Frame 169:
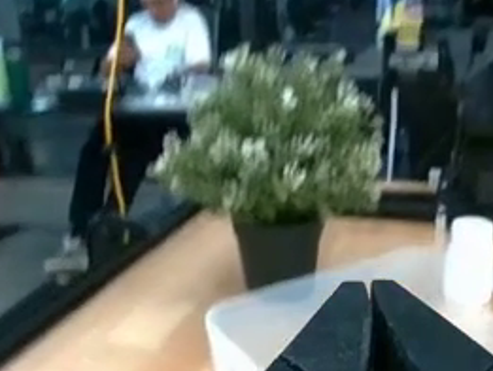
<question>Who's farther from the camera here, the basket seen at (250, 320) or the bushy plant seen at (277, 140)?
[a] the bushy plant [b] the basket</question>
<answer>[a]</answer>
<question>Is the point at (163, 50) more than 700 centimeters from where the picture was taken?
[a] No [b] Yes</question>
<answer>[a]</answer>
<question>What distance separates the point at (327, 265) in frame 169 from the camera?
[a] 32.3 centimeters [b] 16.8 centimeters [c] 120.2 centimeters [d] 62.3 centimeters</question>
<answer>[d]</answer>
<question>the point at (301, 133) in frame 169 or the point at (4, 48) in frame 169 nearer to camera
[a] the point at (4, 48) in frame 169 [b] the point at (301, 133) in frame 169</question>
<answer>[b]</answer>
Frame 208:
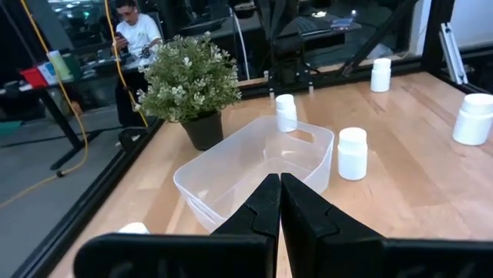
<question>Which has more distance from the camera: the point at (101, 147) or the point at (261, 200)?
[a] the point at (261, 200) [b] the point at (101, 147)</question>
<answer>[b]</answer>
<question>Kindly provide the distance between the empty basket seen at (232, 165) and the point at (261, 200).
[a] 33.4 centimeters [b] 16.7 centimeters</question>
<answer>[a]</answer>
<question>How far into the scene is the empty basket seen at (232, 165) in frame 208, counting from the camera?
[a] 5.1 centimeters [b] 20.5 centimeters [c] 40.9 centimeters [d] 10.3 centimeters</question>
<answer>[c]</answer>
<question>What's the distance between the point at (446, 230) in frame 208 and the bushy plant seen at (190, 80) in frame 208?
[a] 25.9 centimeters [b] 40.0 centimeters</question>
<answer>[b]</answer>
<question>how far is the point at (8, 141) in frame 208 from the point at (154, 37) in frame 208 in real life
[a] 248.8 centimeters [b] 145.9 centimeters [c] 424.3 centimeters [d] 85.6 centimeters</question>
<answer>[a]</answer>
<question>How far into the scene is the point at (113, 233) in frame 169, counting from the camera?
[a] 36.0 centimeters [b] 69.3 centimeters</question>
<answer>[b]</answer>
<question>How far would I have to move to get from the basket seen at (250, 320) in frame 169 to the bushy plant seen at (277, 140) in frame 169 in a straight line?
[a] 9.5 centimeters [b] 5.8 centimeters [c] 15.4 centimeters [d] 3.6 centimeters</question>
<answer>[c]</answer>
